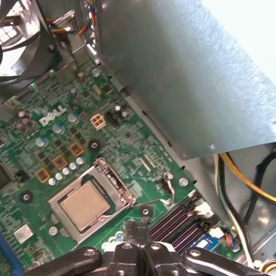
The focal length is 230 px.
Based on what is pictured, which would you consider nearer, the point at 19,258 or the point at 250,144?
the point at 250,144

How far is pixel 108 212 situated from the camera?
19.5cm

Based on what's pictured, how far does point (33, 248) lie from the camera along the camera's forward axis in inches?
7.39

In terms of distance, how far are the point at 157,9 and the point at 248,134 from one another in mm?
71

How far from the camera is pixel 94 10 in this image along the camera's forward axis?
0.161 m

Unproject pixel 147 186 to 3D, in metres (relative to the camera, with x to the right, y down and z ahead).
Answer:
(0.009, 0.044, 0.208)

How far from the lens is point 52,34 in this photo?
13.7 centimetres

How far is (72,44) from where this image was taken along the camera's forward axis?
19.2 cm

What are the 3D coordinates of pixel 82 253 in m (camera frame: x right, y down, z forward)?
(-0.024, 0.050, 0.096)

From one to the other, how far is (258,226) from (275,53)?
0.195 m

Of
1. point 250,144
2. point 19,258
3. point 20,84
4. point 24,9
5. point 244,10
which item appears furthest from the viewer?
point 19,258

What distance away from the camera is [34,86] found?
21.1 centimetres

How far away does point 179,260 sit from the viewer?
0.322 ft

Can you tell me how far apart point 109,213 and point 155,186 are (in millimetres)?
47

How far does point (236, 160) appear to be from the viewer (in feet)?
0.760

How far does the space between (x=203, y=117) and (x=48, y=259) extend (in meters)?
0.171

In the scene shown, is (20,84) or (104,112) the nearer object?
(20,84)

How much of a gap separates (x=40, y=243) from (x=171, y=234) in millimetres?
114

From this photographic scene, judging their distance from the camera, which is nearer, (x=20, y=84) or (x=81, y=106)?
(x=20, y=84)

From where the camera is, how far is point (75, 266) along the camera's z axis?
86 millimetres

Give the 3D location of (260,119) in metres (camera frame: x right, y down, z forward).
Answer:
(0.050, -0.008, 0.096)

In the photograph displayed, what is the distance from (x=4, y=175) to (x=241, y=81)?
196 mm

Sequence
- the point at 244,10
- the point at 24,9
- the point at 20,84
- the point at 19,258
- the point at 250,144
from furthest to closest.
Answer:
1. the point at 19,258
2. the point at 20,84
3. the point at 24,9
4. the point at 250,144
5. the point at 244,10
